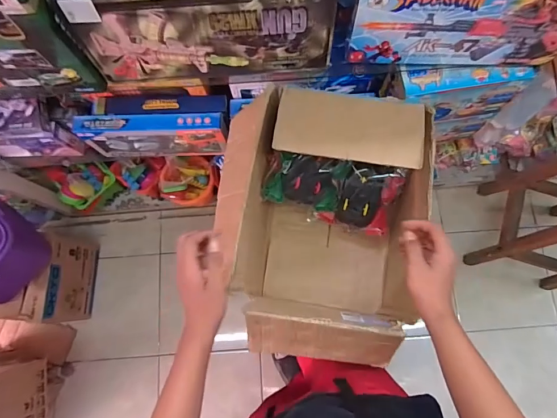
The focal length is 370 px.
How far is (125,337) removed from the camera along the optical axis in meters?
1.480

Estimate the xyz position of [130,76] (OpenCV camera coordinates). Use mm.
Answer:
(-282, -253, 718)

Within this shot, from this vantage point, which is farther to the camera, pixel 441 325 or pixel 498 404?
pixel 441 325

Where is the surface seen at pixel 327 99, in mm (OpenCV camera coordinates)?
(92, -203, 679)

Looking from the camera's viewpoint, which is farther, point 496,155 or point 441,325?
point 496,155

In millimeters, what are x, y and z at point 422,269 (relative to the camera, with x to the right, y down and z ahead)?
(205, 86, 518)

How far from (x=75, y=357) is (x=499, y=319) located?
64.05 inches

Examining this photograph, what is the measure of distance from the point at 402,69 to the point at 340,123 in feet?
0.722

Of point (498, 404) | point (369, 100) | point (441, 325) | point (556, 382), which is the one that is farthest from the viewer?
point (556, 382)

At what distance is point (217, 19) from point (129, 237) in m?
1.110

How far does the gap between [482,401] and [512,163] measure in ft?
4.276

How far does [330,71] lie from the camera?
2.787ft

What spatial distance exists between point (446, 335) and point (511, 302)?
3.654ft

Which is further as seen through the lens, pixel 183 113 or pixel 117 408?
pixel 117 408

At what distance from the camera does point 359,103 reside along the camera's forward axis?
26.37 inches

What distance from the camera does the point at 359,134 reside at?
668 millimetres

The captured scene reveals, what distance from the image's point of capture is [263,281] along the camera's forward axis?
33.23 inches

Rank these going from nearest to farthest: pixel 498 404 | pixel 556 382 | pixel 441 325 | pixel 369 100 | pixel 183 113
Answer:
1. pixel 498 404
2. pixel 441 325
3. pixel 369 100
4. pixel 183 113
5. pixel 556 382

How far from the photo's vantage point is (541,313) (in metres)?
1.340

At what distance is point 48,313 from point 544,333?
1745mm

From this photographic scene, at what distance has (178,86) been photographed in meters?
0.870

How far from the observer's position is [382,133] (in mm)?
659

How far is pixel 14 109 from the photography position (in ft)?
2.909
